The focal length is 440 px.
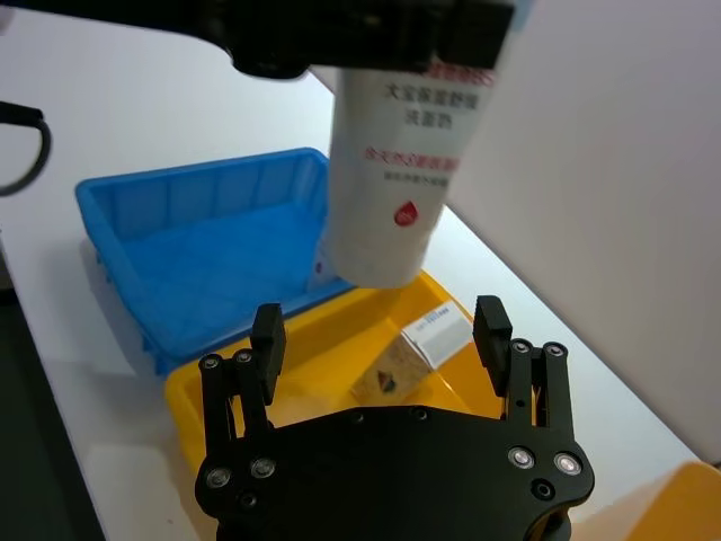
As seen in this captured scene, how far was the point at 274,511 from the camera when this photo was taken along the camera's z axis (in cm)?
9.7

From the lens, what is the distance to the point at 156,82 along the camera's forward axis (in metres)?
0.600

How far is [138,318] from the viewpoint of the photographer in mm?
292

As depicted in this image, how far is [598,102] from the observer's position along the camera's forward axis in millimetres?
468

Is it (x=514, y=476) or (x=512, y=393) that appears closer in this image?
(x=514, y=476)

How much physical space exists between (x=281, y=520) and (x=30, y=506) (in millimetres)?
996

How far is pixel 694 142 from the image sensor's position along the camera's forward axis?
411 mm

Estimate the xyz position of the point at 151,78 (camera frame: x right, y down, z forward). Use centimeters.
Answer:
(-29.0, -26.2, 60.2)

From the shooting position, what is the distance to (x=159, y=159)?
50.8cm

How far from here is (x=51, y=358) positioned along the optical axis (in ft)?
1.060

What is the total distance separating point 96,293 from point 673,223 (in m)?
0.545

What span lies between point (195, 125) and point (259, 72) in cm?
51.7

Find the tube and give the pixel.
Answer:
(400, 193)

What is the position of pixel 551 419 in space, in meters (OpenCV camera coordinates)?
(0.056, 0.045, 0.131)

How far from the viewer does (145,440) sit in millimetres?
306

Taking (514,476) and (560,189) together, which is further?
(560,189)

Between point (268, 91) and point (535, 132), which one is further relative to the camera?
point (268, 91)

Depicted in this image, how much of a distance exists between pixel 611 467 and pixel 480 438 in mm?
384
